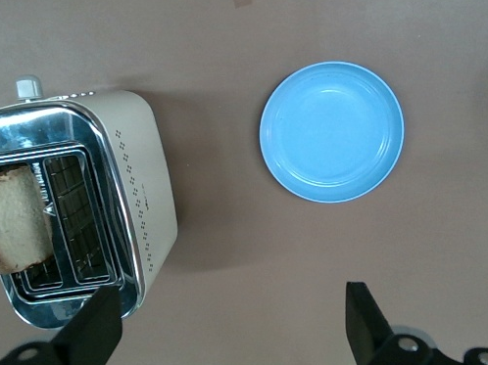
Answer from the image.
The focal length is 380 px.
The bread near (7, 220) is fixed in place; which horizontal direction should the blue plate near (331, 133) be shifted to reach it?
Left.
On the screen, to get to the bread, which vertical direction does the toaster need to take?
Down.
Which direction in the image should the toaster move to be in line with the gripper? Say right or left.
Right.
